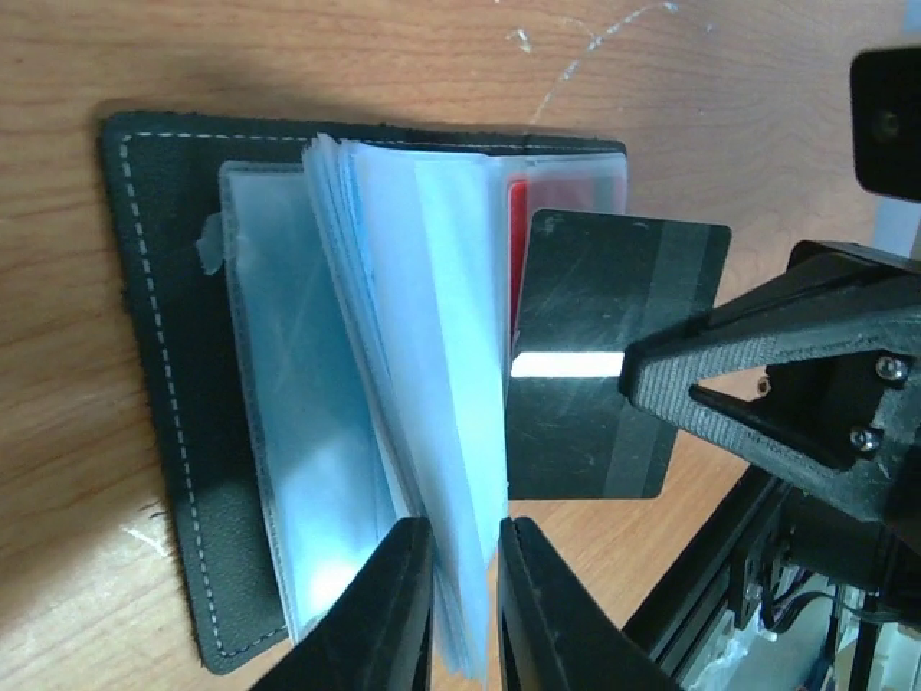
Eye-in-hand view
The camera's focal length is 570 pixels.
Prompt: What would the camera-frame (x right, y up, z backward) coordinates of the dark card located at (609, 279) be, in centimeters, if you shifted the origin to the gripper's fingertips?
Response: 3.8, 5.2, -5.0

